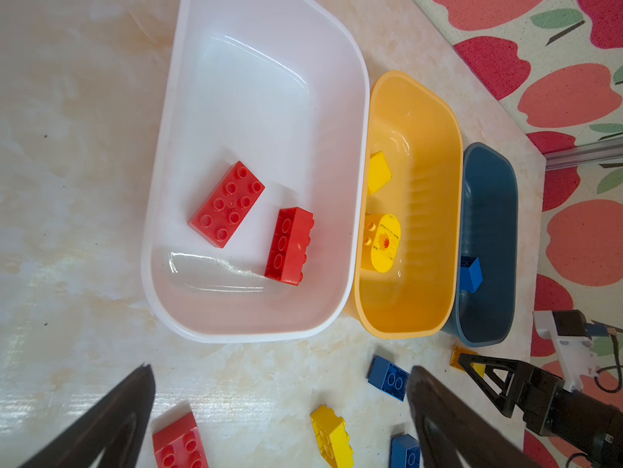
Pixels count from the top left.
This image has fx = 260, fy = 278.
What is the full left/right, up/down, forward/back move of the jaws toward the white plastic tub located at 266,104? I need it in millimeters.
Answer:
left by 10 mm, up by 75 mm, forward by 217 mm
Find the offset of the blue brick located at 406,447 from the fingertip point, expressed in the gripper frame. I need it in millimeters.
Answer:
right by 160 mm, down by 286 mm, forward by 115 mm
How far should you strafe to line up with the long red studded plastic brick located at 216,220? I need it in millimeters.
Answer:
left by 49 mm
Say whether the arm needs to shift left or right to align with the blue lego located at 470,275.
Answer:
right
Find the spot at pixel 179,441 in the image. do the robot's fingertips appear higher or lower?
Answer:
higher
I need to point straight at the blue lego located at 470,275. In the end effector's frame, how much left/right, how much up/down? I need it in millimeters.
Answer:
right by 285 mm, down by 141 mm
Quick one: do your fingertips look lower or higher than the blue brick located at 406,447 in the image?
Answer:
higher
